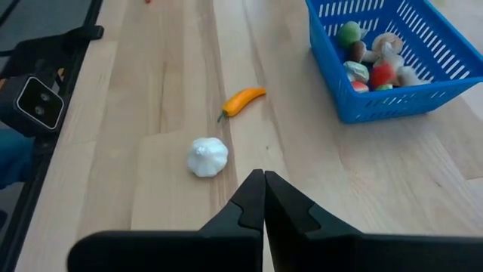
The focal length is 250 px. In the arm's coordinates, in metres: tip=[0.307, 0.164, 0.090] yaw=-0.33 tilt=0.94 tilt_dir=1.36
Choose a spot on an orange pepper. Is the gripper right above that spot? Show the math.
Orange pepper: at (241, 100)
Going straight down, the gripper lands at: (276, 230)
Error right in the image ≈ -0.026 m
Error up in the image ≈ 0.125 m
Image right, in the arm's axes = (cos(yaw), sin(yaw)) = (cos(-0.33), sin(-0.33)) = (0.946, -0.324)
Image up, in the arm's axes = (-sin(yaw), cos(yaw)) = (0.324, 0.946)
Move = error right · image right + error up · image up = -0.026 · (0.946, -0.324) + 0.125 · (0.324, 0.946) = (0.016, 0.127) m
Goal = tip + move = (0.307, 0.164) + (0.016, 0.127) = (0.323, 0.291) m
Distance to move = √(0.016² + 0.127²) = 0.128 m
Lined up (within 0.02 m)? 0.128 ≥ 0.02, so no
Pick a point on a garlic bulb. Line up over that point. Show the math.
Garlic bulb: at (207, 157)
Going straight down, the gripper lands at: (276, 230)
Error right in the image ≈ -0.052 m
Error up in the image ≈ 0.054 m
Image right, in the arm's axes = (cos(yaw), sin(yaw)) = (cos(-0.33), sin(-0.33)) = (0.946, -0.324)
Image up, in the arm's axes = (-sin(yaw), cos(yaw)) = (0.324, 0.946)
Move = error right · image right + error up · image up = -0.052 · (0.946, -0.324) + 0.054 · (0.324, 0.946) = (-0.032, 0.068) m
Goal = tip + move = (0.307, 0.164) + (-0.032, 0.068) = (0.275, 0.232) m
Distance to move = √((-0.032)² + 0.068²) = 0.075 m
Lined up before the move (within 0.02 m)? 0.075 ≥ 0.02, so no
